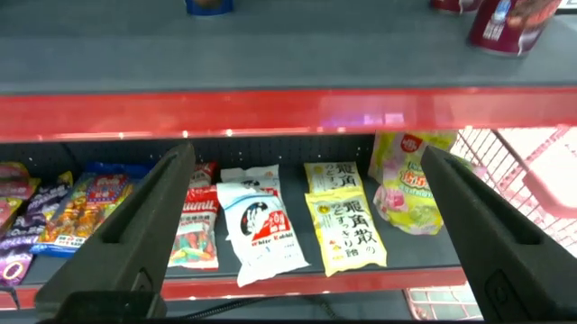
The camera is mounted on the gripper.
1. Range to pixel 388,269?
57 centimeters.
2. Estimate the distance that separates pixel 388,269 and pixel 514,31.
43 centimeters.
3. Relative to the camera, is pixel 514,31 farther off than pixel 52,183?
No.
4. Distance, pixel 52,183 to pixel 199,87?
66 centimeters.
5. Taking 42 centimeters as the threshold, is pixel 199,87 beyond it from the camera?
No.
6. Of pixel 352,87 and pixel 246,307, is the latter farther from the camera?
Yes.
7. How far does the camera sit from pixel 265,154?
72 centimeters.
